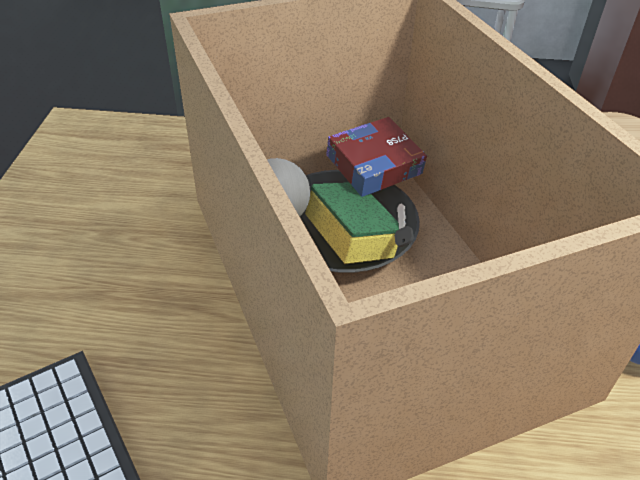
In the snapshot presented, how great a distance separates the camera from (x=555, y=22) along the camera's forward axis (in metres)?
2.587

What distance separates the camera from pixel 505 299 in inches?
14.33

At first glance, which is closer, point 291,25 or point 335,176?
point 291,25

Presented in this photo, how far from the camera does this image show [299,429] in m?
0.482

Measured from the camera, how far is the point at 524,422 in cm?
50.5

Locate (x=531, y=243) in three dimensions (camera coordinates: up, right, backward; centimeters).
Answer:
(-0.3, 18.9, -56.6)

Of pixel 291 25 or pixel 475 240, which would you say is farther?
pixel 475 240

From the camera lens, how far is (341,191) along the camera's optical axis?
2.109 feet

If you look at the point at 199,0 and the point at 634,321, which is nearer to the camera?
the point at 634,321

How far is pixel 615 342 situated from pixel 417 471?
17.7cm

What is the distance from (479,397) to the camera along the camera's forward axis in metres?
0.440

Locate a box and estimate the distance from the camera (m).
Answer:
[375,156], 0.644 m

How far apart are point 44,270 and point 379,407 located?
406mm

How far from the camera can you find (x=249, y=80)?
0.631 m

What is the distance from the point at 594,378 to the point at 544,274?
0.186 meters

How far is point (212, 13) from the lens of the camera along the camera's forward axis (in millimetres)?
571

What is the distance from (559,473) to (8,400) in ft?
1.457

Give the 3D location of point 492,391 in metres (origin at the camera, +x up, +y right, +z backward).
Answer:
(-0.105, 0.120, -0.442)
